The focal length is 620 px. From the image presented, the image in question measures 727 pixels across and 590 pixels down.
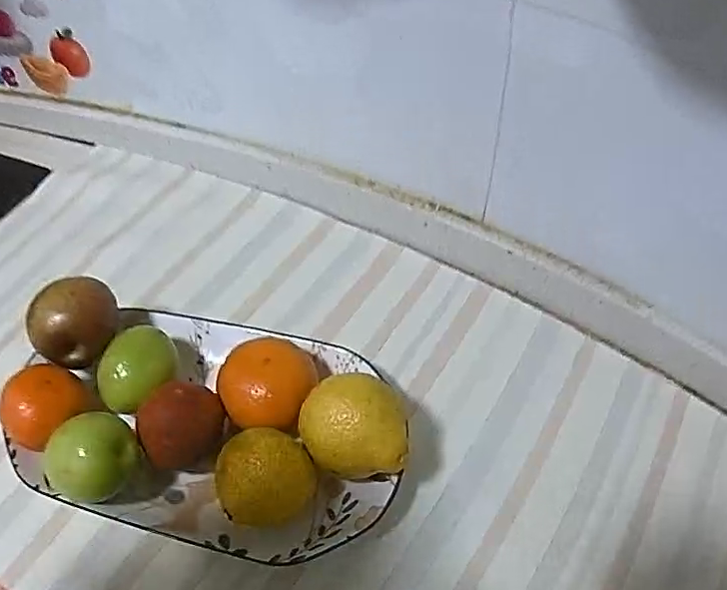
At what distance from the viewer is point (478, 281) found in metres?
0.51

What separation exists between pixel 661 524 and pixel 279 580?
26.3 cm

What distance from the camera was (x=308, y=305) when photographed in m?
0.48

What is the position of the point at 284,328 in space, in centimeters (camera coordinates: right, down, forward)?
(-6.0, 2.6, 46.5)

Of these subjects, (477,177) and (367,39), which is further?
(477,177)

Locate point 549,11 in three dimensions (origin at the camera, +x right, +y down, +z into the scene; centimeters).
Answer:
(11.8, -17.6, 33.8)

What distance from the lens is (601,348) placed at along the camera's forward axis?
18.35 inches

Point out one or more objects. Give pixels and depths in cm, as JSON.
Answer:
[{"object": "patterned oval fruit plate", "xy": [361, 519], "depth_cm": 34.0}]

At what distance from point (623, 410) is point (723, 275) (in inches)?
5.00

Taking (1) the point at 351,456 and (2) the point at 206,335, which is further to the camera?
(2) the point at 206,335

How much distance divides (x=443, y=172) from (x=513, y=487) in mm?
236

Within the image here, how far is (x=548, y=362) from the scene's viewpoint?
0.45 metres

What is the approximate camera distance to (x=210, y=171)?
1.943 ft

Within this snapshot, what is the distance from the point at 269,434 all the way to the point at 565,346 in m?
0.25

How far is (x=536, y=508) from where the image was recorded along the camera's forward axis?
37.5 centimetres

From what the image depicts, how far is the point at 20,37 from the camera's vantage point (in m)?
0.59

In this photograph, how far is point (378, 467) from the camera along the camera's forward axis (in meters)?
0.34

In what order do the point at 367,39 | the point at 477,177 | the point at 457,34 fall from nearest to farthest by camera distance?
the point at 457,34, the point at 367,39, the point at 477,177
